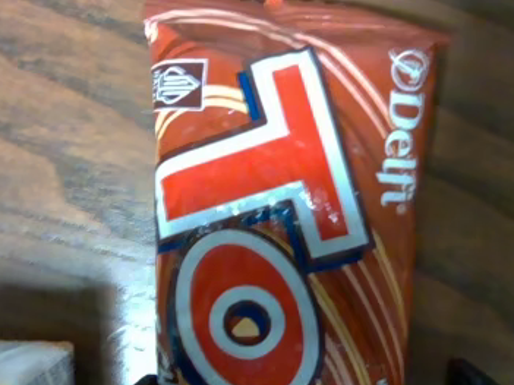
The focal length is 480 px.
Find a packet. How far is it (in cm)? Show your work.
Location: (293, 79)
Edges: (160, 245), (413, 245)
Apparent span = 413 − 160 = 253 px
Actual span ≈ 4.3 cm
Depth = focal length × actual span / apparent span = 480 × 4.3 / 253 = 8.2 cm
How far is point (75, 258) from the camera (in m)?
0.099
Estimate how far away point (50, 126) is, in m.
0.095
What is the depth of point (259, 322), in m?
0.077
